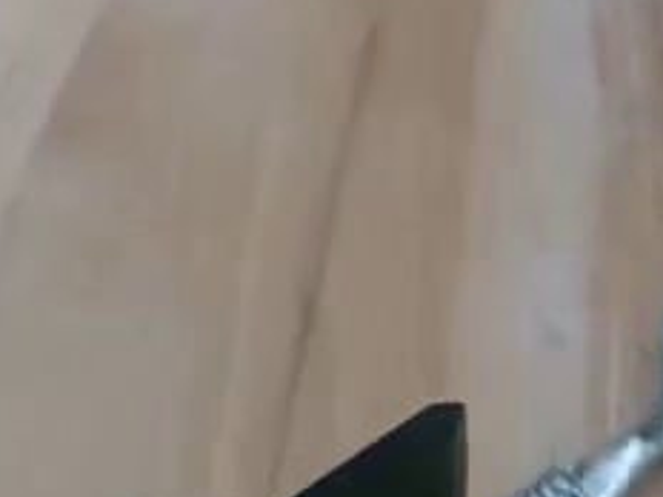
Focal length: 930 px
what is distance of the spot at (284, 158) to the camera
approx. 196 mm

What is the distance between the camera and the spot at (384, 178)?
approx. 186 mm

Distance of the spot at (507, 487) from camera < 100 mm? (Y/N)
N

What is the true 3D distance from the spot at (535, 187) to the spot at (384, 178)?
approx. 30 mm

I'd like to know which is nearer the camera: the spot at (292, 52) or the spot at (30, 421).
the spot at (30, 421)

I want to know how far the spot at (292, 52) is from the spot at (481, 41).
approx. 42 mm

